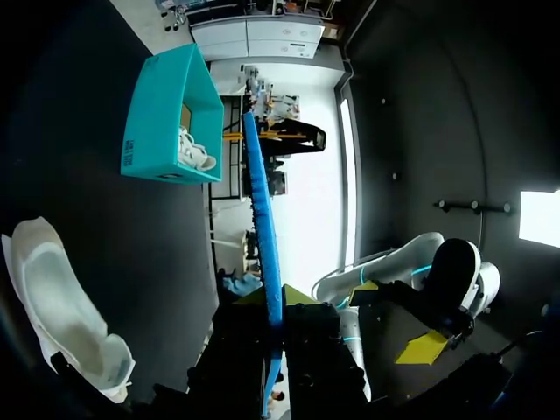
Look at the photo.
[request] What's the camera's distance to pixel 150,233?
Options: 0.7 m | 0.4 m
[reply] 0.4 m
[request] Estimate how far from the lens pixel 388,207 is.
Options: 3.0 m | 7.7 m | 1.8 m | 4.8 m
[reply] 3.0 m
[request] Less than 4 m between the lens and pixel 364,179?
Options: No | Yes
[reply] Yes
[request] Would you say pixel 199,107 is behind pixel 385,185, depth-wise, from the camera's view?
Options: No | Yes
[reply] No
[request] Tell me the distance from the camera to pixel 356,192.
Options: 18.0 m | 2.9 m | 9.8 m | 5.3 m
[reply] 2.9 m
[request] Camera distance of pixel 338,129?
Options: 3.2 m | 1.7 m
[reply] 3.2 m
